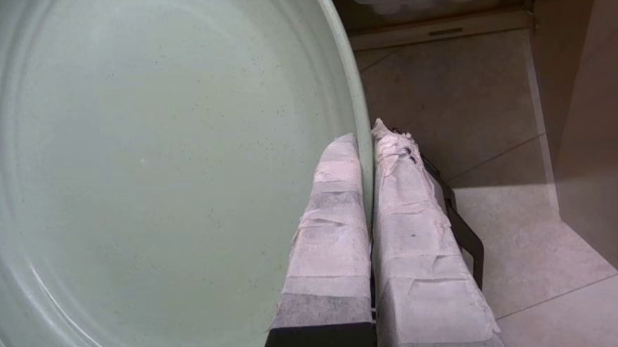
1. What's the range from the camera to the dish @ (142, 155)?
Depth: 19.5 centimeters.
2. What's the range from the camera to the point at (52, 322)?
Depth: 21.2 centimeters.
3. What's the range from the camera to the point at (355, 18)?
Depth: 100.5 centimeters.
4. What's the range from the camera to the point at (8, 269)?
Depth: 21.5 centimeters.
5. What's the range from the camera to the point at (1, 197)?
Depth: 21.7 centimeters.
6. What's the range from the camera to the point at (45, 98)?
Depth: 20.7 centimeters.
